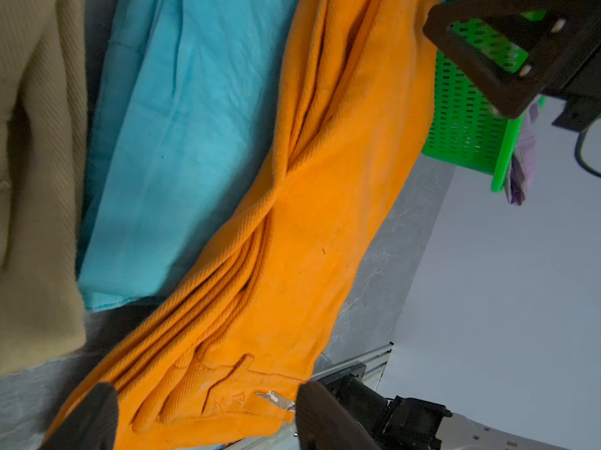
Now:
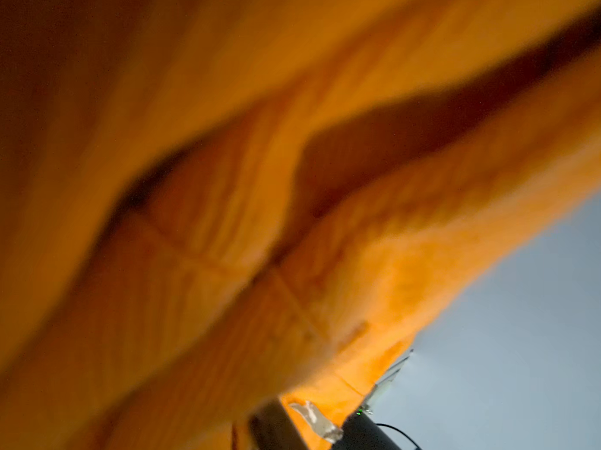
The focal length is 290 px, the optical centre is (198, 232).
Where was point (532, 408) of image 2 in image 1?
[484, 371]
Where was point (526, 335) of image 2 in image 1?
[467, 315]
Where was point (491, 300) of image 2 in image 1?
[438, 293]
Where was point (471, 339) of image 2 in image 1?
[432, 326]
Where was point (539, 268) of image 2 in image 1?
[464, 264]
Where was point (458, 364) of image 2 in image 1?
[427, 348]
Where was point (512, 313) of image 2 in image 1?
[454, 300]
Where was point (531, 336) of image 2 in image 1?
[471, 315]
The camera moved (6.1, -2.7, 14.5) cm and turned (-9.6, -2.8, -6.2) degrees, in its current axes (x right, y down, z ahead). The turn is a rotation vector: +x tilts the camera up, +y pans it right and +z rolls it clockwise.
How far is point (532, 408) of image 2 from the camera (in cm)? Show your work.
Match in image 1: (484, 371)
Lens distortion: small, but non-square pixels can throw off triangulation
Depth ≈ 43.6 cm
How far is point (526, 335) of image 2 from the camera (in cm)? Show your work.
Match in image 1: (467, 315)
Lens distortion: small, but non-square pixels can throw off triangulation
Depth ≈ 44.6 cm
